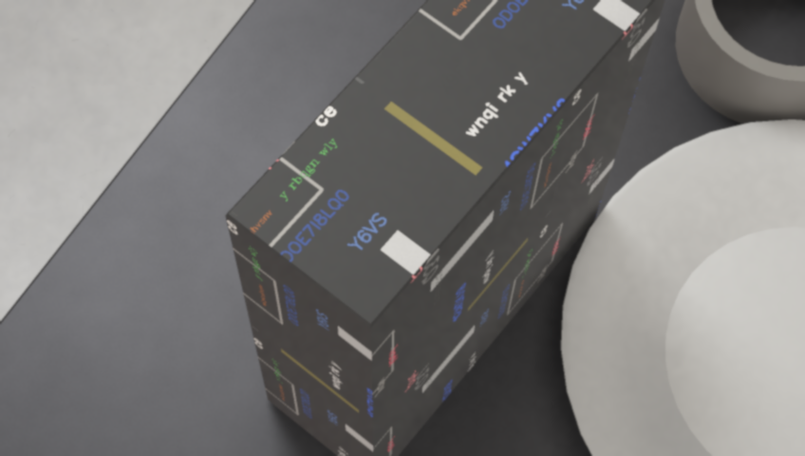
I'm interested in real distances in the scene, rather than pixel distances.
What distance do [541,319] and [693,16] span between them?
159mm

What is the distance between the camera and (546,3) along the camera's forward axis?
0.53 metres

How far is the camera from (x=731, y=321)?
69.3 cm

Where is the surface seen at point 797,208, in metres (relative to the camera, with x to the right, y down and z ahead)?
(0.184, -0.009, 0.712)

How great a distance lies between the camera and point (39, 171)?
1.50 m

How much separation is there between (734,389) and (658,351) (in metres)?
0.04

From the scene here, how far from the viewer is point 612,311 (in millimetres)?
684

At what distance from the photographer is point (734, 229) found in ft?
2.33

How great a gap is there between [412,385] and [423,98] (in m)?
0.13

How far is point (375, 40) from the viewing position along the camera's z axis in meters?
0.75

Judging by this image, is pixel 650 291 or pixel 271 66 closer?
pixel 650 291

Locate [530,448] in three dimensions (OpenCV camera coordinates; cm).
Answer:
(5.6, 9.7, 67.2)

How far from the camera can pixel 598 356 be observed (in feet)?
2.21

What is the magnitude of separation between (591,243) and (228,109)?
0.19 metres

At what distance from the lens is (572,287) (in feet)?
2.24

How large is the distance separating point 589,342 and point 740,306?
0.07 metres

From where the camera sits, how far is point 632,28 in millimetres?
525

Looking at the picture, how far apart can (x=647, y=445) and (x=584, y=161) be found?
138 millimetres

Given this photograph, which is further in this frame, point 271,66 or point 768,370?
point 271,66

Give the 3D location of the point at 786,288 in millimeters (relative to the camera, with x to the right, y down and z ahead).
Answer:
(175, 28, 699)
